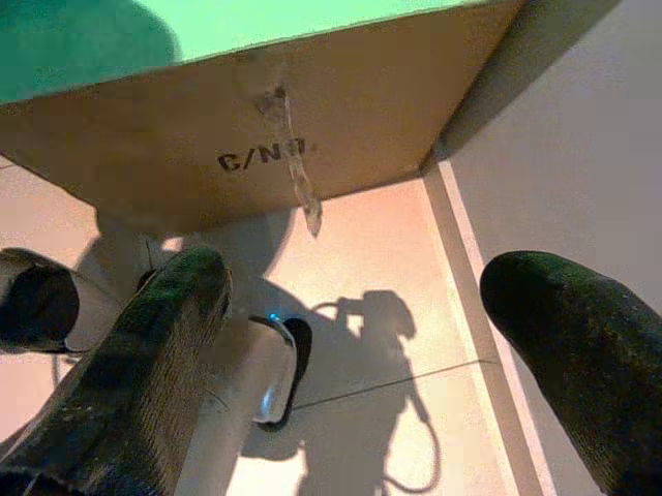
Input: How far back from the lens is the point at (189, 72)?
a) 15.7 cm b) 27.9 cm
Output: b
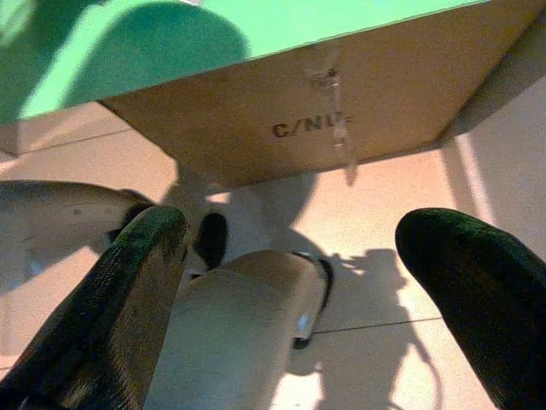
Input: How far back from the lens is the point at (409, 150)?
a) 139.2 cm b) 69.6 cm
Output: b
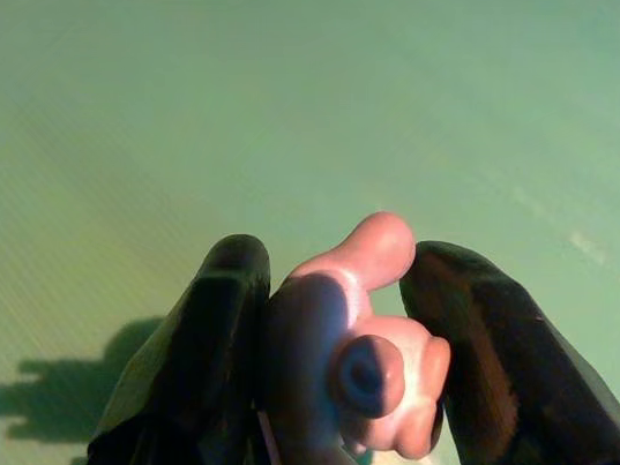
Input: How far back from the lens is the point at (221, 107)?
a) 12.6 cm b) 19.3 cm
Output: b
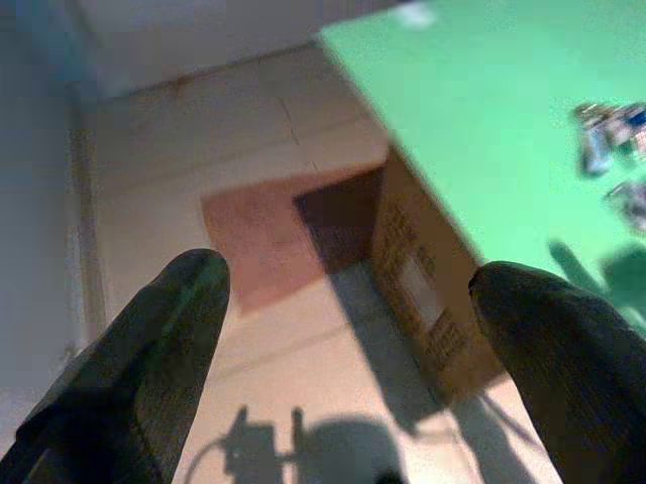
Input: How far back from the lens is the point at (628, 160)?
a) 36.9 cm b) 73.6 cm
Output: a
